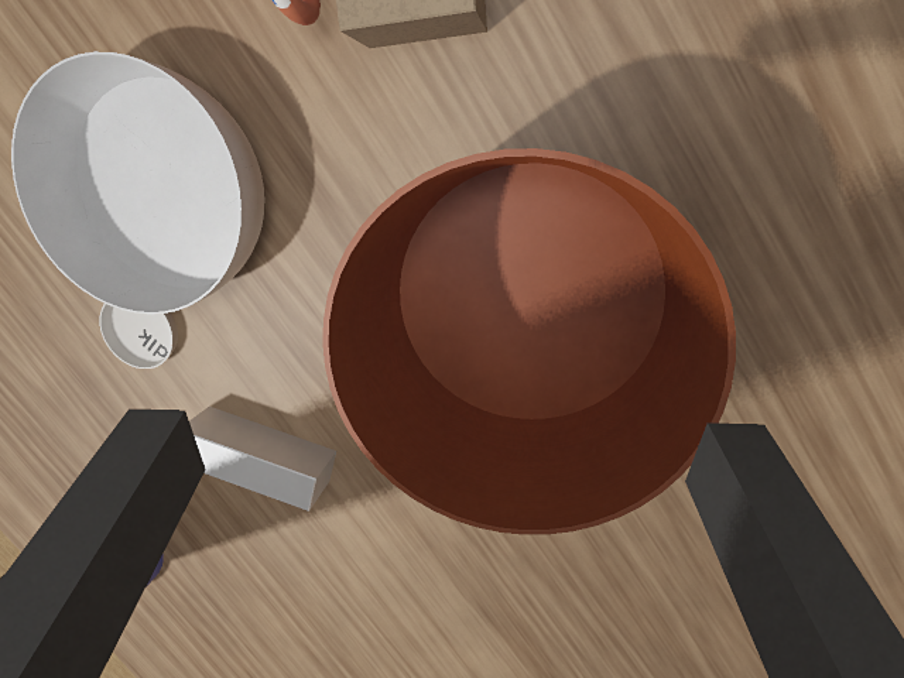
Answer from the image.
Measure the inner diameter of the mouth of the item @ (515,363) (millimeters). 160 mm
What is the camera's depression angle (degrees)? 69°
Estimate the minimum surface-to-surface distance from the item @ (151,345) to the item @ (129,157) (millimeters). 10 mm
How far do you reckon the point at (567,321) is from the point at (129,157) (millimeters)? 279 mm
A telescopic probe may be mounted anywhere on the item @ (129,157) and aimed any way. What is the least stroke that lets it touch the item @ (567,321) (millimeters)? 77 mm
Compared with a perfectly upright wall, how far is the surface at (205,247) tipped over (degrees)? 90°
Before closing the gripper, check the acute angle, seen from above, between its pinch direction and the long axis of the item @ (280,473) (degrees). 15°
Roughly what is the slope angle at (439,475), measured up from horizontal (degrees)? 90°
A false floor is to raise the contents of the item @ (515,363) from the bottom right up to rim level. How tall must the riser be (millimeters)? 102 mm
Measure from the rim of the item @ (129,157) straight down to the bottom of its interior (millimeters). 36 mm
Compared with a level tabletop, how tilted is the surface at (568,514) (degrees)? 90°
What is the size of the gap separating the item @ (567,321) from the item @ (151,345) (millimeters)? 153 mm
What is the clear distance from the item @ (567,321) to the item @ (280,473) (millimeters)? 88 mm
